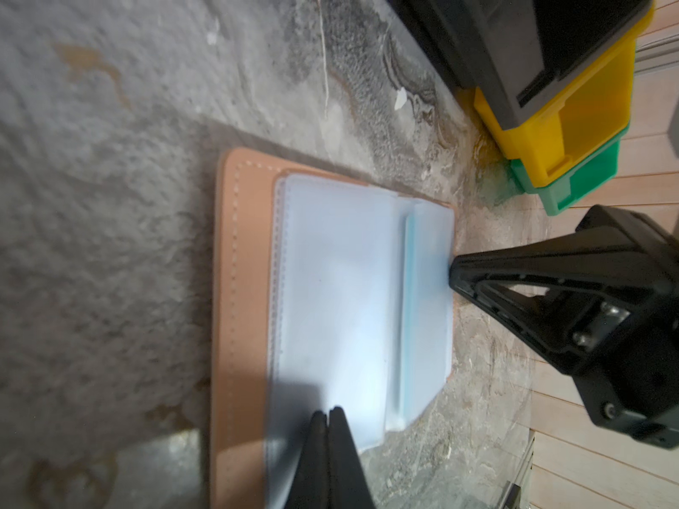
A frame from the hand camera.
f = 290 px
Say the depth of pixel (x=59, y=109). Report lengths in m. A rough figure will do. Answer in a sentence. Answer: The estimated depth of pixel (x=59, y=109) from the camera is 0.05 m.
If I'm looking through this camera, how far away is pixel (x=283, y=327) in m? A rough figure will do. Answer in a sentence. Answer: Looking through the camera, pixel (x=283, y=327) is about 0.08 m away.
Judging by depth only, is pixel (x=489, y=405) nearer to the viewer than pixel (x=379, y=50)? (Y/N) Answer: N
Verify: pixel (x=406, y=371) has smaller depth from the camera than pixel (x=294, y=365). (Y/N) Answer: N
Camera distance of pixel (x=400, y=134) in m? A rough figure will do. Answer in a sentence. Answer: The distance between the lens and pixel (x=400, y=134) is 0.13 m.
